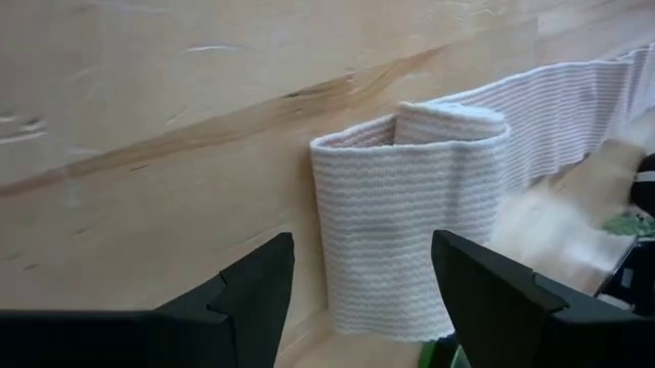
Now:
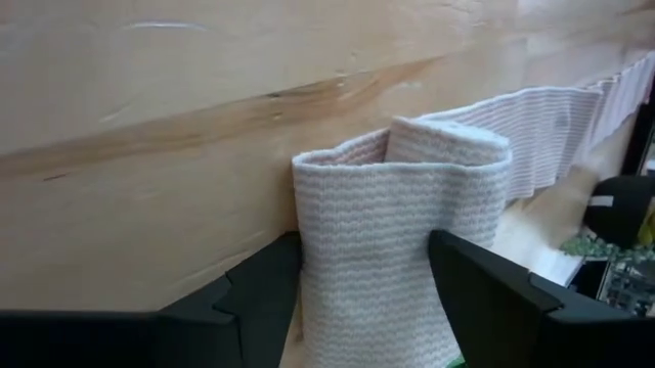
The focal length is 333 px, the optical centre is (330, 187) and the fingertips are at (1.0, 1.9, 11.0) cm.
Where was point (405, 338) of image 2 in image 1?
[417, 301]
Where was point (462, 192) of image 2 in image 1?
[465, 166]
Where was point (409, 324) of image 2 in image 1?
[421, 289]
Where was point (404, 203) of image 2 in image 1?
[413, 181]
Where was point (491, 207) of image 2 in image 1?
[492, 177]
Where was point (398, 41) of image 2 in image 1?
[402, 37]
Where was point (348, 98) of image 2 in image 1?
[359, 91]
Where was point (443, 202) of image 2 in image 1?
[450, 177]
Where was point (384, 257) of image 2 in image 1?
[395, 230]
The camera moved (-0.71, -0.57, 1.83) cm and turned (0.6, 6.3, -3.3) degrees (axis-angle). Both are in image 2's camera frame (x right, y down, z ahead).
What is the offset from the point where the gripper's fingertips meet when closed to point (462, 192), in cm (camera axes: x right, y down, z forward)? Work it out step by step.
In image 1: (465, 166)
Lens distortion: small
With the camera's turn undone = (465, 166) rotated by (-0.6, -6.3, 3.3) degrees = (425, 177)
Disparity in x = 425 - 462 = -37 px
Pixels from centre = 425 - 330 = 95 px
Depth = (focal length * move right - pixels from centre * move ahead) / disparity = (333 * (-0.71) - 95 * 1.83) / (-37) = (-236.43 - 173.85) / (-37) = -410.28 / (-37) = 11.1 cm
Right of the camera = (x - centre x) * depth / focal length = (462 - 330) * 11.1 / 333 = 4.4 cm
Down from the camera = (y - centre y) * depth / focal length = (192 - 187) * 11.1 / 333 = 0.2 cm
Offset = (right, down, depth) - fingertips = (4.4, 0.2, 11.1) - (1.0, 1.9, 11.0) = (3.4, -1.7, 0.1) cm
Between the fingers? maybe
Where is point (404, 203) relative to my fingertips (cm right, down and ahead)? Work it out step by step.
In image 1: (413, 181)
Lens distortion: small
With the camera's turn undone = (413, 181) rotated by (-0.6, -6.3, 3.3) degrees = (375, 188)
Disparity in x = 375 - 404 = -29 px
Pixels from centre = 375 - 330 = 45 px
Depth = (focal length * move right - pixels from centre * move ahead) / disparity = (333 * (-0.71) - 45 * 1.83) / (-29) = (-236.43 - 82.35) / (-29) = -318.78 / (-29) = 11.0 cm
Right of the camera = (x - centre x) * depth / focal length = (404 - 330) * 11.0 / 333 = 2.4 cm
Down from the camera = (y - centre y) * depth / focal length = (203 - 187) * 11.0 / 333 = 0.5 cm
Offset = (right, down, depth) - fingertips = (2.4, 0.5, 11.0) - (1.0, 1.9, 11.0) = (1.4, -1.4, 0.0) cm
Between the fingers? maybe
